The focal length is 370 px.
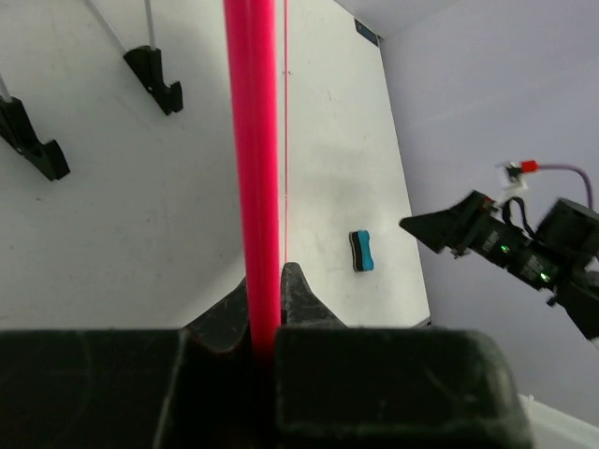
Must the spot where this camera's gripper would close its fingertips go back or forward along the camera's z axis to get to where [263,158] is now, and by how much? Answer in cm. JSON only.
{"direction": "back", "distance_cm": 9.8}

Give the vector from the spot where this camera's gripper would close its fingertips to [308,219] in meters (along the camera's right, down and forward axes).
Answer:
(0.030, -0.030, 0.417)

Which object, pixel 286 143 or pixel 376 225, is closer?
pixel 286 143

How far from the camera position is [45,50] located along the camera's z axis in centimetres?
31.9

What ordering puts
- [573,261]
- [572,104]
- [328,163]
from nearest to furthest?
[573,261] → [328,163] → [572,104]

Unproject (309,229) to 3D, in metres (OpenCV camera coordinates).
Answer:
(0.026, 0.002, 0.564)

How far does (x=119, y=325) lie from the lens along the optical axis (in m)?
0.329

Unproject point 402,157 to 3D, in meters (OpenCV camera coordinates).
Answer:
(0.280, -0.179, 0.930)

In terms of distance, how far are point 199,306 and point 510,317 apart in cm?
72.6

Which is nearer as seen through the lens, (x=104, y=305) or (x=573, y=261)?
(x=104, y=305)

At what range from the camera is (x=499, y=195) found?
80.3 centimetres

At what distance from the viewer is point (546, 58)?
2.404ft

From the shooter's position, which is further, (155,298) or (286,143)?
(286,143)

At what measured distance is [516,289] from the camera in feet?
2.621

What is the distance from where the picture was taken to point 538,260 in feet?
1.547

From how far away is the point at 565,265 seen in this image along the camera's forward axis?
455 mm

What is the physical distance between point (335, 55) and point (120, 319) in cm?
62.4

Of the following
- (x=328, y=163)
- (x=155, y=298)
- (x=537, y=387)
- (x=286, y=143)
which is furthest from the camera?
(x=537, y=387)

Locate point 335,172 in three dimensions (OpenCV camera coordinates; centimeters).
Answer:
(7.6, -9.7, 64.7)

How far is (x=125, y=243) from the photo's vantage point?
0.345 meters

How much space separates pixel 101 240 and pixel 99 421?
0.338 meters

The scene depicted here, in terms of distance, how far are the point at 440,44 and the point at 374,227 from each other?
1.606ft

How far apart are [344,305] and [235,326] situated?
0.541 m

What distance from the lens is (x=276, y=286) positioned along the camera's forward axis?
6.8 centimetres

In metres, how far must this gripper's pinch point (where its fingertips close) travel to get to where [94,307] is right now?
0.241

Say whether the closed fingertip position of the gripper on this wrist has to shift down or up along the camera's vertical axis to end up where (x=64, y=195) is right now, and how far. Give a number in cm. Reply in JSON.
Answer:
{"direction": "up", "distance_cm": 4.4}

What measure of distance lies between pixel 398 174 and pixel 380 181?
0.099 m
